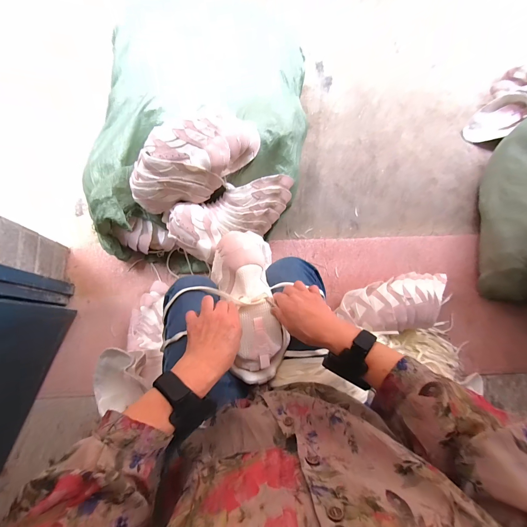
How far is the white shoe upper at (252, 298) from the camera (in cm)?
46.1
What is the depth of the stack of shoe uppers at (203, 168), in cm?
72.4
